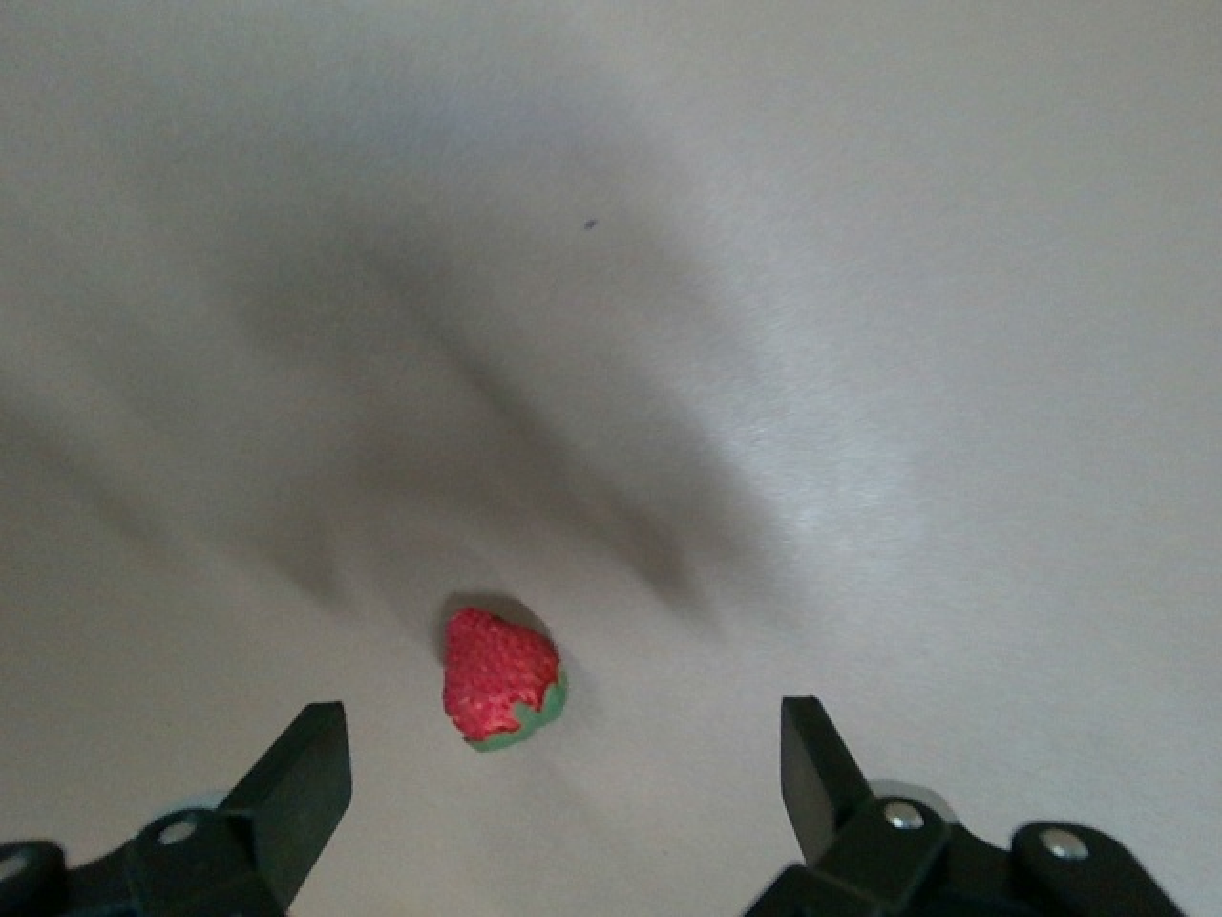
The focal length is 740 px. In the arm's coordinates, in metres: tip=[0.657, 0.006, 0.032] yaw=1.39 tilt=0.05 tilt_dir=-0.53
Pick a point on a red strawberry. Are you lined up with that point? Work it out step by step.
Red strawberry: pixel (506, 686)
Spot straight below the gripper: (574, 677)
Gap right in the image ≈ -0.015 m
Gap up in the image ≈ 0.004 m
Image right, in the arm's axes = (cos(yaw), sin(yaw)) = (cos(1.39), sin(1.39)) = (0.180, 0.984)
Image up, in the arm's axes = (-sin(yaw), cos(yaw)) = (-0.984, 0.180)
Move = gap right × image right + gap up × image up = -0.015 × (0.180, 0.984) + 0.004 × (-0.984, 0.180) = (-0.007, -0.014) m
New position = tip + move = (0.657, 0.006) + (-0.007, -0.014) = (0.650, -0.008) m
Distance to move = √((-0.007)² + (-0.014)²) = 0.016 m
Lined up (within 0.02 m)? 0.016 < 0.02, so yes
